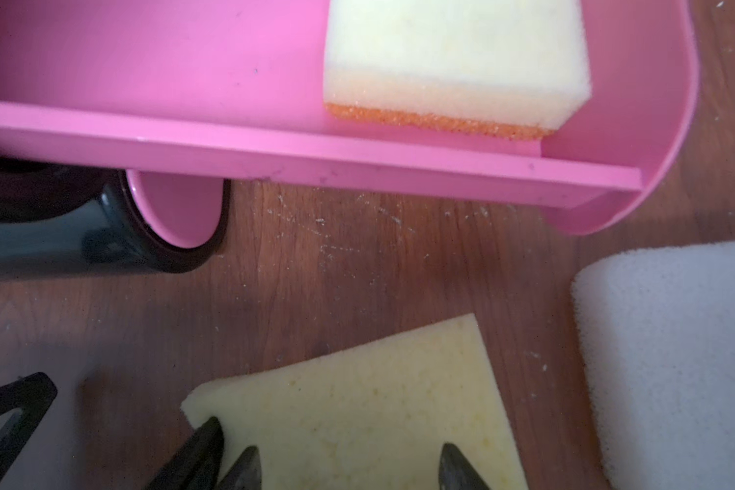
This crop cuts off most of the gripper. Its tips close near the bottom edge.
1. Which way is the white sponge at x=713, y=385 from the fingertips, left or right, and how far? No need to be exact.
About 0.10 m to the right.
